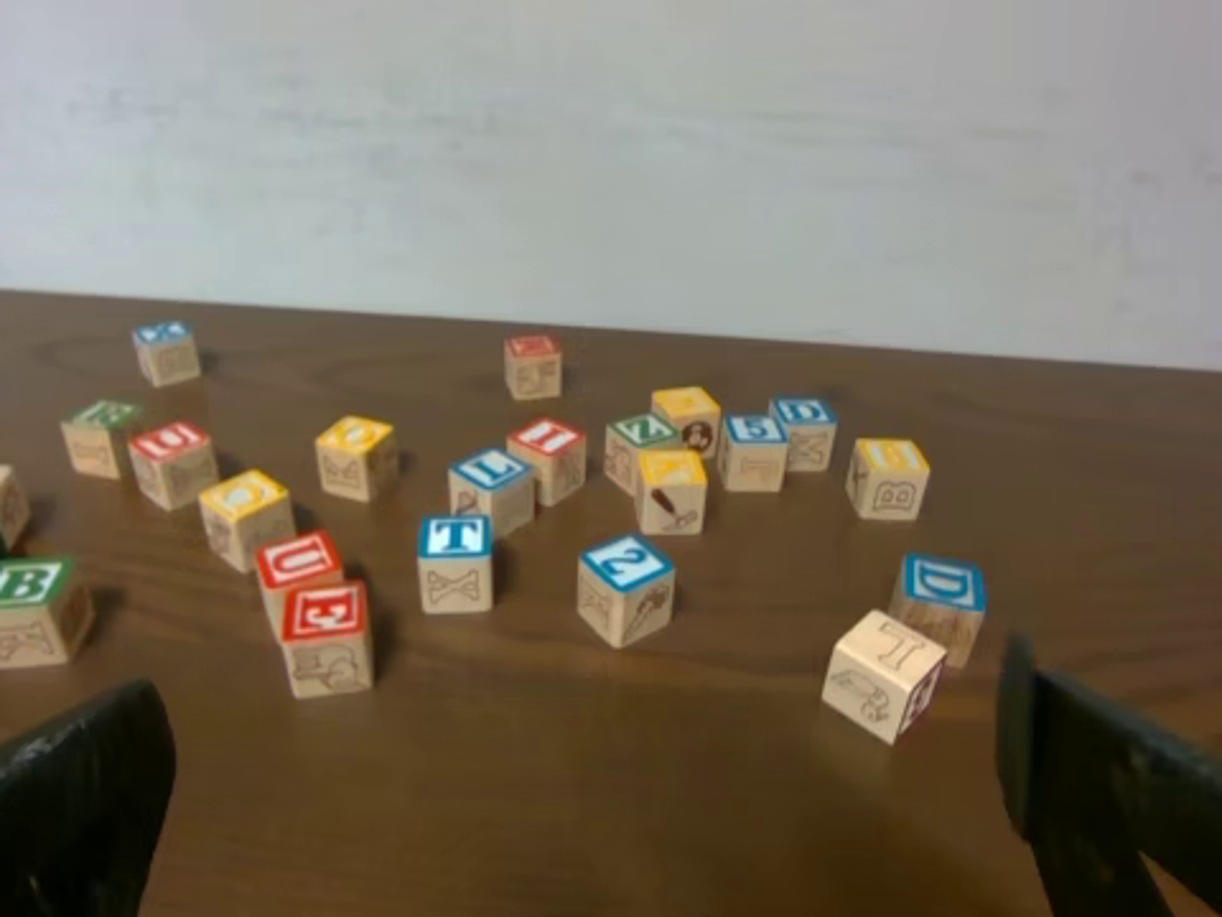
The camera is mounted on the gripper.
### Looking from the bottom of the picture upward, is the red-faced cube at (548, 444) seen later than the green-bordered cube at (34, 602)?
Yes

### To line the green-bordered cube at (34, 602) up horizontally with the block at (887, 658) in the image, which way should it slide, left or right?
Right

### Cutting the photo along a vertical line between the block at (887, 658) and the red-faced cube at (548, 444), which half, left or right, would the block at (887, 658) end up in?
Right

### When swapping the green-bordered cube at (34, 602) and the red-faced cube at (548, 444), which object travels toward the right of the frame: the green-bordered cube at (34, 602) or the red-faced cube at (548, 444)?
The green-bordered cube

